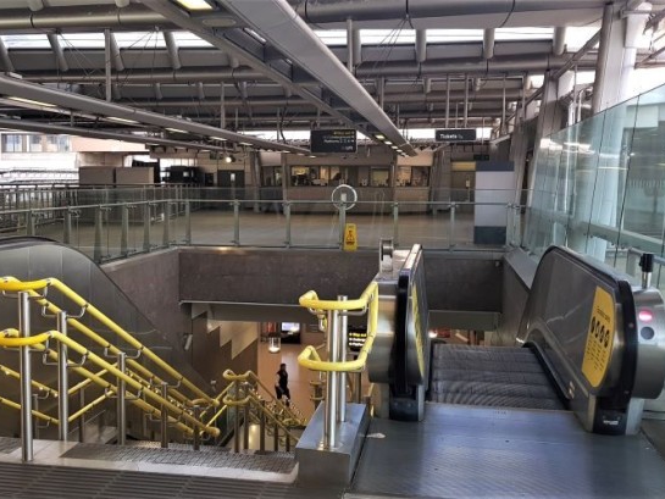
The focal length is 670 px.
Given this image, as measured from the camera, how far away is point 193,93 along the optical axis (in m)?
20.1

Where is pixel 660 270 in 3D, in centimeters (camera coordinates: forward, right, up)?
(517, 248, -16)

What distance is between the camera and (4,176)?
49422mm

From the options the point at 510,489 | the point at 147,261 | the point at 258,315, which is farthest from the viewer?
the point at 258,315

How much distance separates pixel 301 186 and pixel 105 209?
25.2 metres

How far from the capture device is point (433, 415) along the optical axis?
178 inches

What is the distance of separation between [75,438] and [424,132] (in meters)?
33.8

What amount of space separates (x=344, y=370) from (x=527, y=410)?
6.70ft

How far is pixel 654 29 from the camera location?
12.3 m

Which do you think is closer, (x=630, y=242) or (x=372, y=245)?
(x=630, y=242)

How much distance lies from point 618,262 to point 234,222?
974cm

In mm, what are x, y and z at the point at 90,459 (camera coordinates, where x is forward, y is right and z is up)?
(3462, -1269, -1102)

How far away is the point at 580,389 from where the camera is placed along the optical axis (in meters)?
4.74

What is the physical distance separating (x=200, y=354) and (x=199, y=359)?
0.14 metres

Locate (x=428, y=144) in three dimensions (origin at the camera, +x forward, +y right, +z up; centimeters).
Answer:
(3167, 451, 493)

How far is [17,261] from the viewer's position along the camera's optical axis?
7.32 meters

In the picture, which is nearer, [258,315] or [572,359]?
[572,359]

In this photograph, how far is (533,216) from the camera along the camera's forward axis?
43.8ft

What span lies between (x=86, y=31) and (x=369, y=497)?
346 inches

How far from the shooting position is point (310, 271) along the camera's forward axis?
14.4 meters

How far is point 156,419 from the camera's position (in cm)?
795

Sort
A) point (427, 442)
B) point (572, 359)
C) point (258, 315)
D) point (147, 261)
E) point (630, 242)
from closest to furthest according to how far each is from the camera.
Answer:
point (427, 442), point (572, 359), point (630, 242), point (147, 261), point (258, 315)

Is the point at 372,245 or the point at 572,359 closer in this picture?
the point at 572,359
